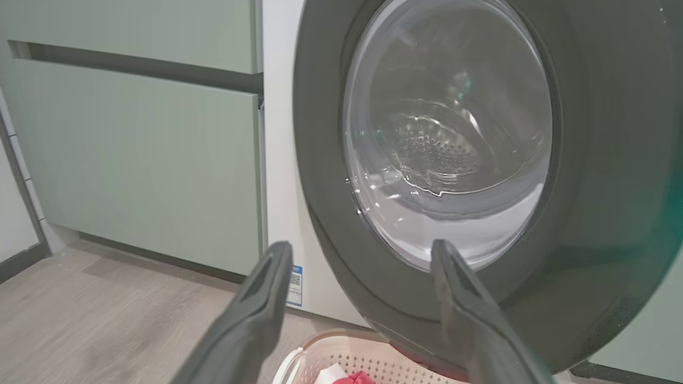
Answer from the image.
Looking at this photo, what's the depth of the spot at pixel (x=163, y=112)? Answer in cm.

65.3 cm.

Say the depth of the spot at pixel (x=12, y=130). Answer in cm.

79.5 cm.

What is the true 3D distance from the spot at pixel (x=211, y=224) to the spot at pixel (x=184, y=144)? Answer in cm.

16.7 cm.

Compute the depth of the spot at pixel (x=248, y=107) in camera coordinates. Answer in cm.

59.4 cm.

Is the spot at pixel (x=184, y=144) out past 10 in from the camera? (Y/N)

Y.

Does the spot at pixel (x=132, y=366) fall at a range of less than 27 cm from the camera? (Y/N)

N.

